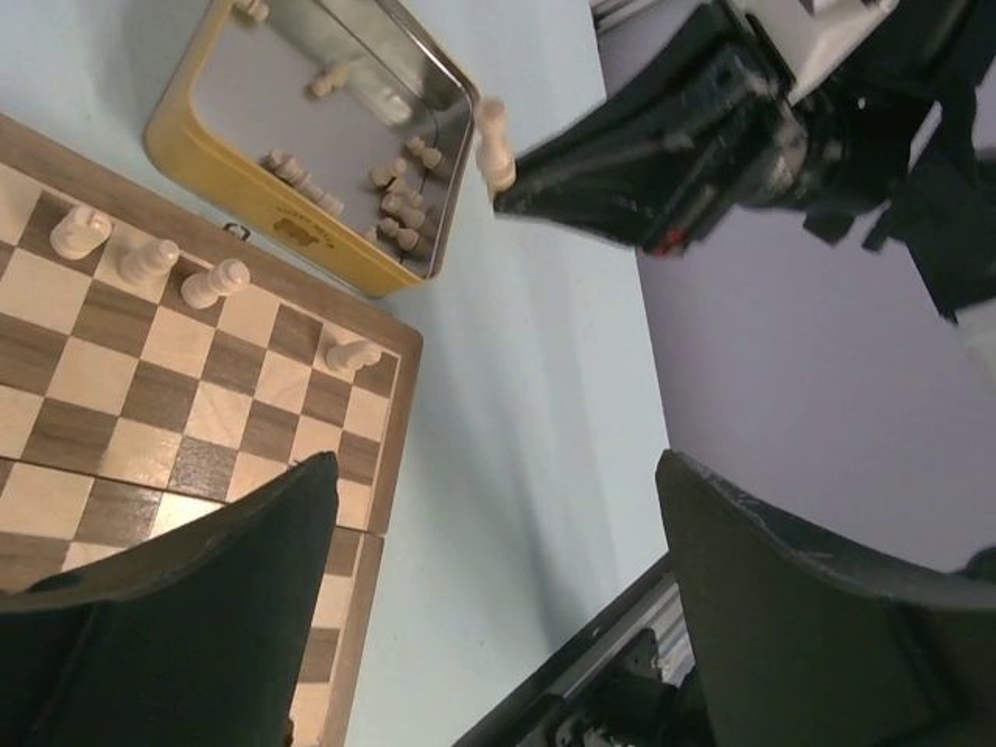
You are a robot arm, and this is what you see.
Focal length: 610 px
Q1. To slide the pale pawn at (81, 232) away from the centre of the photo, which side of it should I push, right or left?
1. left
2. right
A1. 2.

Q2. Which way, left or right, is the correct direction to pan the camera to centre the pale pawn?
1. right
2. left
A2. 2.

